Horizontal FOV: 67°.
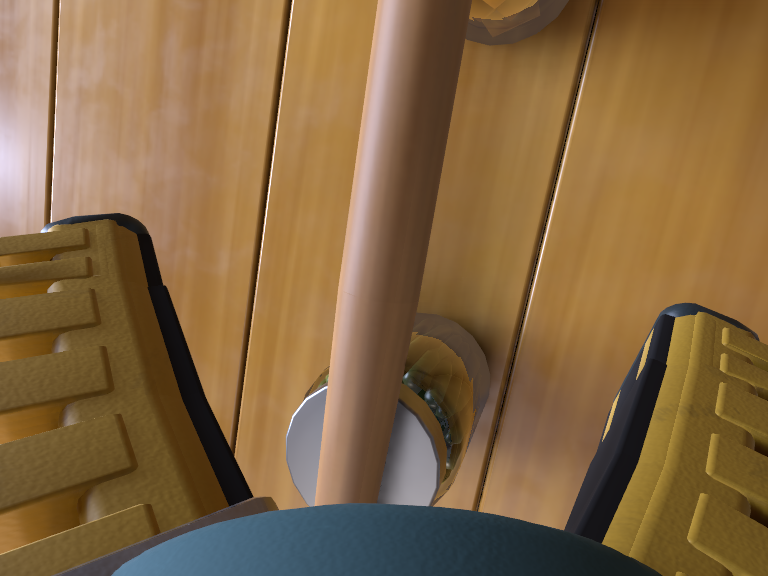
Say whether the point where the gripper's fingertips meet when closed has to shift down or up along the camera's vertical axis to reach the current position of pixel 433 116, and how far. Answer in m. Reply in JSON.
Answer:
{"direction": "up", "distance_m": 0.062}

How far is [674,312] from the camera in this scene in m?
0.112

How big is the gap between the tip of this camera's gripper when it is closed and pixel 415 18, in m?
0.103

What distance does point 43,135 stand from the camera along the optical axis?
39.8cm

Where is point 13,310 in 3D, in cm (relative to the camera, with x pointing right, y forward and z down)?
(-5.1, 8.0, 0.3)

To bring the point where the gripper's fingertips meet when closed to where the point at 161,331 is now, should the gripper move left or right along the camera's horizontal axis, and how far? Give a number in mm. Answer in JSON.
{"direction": "left", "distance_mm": 36}

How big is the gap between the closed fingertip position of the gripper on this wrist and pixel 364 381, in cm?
8.3

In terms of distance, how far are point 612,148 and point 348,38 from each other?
0.153 m

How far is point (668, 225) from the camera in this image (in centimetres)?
29.0

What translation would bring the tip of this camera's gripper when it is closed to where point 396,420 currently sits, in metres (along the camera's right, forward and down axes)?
(0.002, 0.109, 0.042)

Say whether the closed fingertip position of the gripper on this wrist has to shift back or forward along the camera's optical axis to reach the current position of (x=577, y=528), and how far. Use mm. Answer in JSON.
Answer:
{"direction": "back", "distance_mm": 48}

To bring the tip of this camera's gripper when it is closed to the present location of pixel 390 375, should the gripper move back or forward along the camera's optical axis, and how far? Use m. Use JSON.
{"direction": "forward", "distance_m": 0.082}

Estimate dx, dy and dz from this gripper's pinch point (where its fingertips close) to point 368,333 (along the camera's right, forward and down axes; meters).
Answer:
(-0.008, 0.075, 0.006)

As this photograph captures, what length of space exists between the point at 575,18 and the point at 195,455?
0.291 meters

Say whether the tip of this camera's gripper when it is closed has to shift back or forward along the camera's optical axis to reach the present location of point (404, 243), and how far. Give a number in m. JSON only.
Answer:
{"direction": "forward", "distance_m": 0.069}

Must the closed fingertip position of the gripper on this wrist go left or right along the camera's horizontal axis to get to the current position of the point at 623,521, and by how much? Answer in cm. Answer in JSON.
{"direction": "right", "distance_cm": 2.5}

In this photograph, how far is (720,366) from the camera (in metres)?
0.097

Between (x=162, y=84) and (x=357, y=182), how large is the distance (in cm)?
23.6

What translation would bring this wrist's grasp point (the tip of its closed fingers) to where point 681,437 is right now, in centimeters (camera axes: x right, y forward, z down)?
(3.8, -3.6, 1.2)

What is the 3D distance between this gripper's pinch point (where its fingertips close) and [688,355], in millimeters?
52
